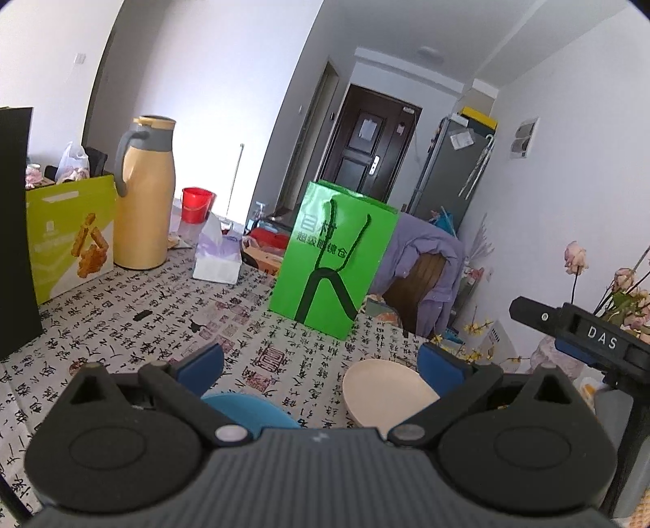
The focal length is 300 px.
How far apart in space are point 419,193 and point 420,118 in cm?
217.7

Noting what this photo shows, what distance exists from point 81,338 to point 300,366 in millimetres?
382

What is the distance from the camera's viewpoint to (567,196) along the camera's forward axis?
117.4 centimetres

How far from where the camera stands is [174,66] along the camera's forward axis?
2545 mm

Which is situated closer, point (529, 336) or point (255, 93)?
point (529, 336)

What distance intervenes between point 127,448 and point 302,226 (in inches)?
21.15

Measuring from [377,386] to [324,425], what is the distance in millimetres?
152

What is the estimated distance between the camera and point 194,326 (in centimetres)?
50.7

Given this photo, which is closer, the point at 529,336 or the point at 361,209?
the point at 361,209

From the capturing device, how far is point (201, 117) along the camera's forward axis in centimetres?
271.4

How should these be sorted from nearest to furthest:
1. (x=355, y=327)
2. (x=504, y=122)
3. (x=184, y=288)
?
(x=184, y=288), (x=355, y=327), (x=504, y=122)

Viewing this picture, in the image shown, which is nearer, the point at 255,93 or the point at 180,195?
the point at 255,93

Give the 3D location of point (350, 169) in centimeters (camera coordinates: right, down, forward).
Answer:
(48.6, -169.0, 488.2)

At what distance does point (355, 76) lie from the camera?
4.28 metres

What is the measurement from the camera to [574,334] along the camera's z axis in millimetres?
131

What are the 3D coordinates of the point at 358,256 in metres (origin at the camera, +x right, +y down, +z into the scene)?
(0.069, -0.025, 0.565)

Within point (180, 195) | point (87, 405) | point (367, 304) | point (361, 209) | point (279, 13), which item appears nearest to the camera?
point (87, 405)

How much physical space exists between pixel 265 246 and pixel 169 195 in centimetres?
98.2

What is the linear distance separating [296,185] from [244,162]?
1.61 metres

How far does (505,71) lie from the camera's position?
230.6 cm

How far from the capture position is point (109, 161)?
3.12 metres

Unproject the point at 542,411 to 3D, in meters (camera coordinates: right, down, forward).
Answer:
(0.056, 0.036, 0.055)

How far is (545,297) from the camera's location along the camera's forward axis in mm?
1174
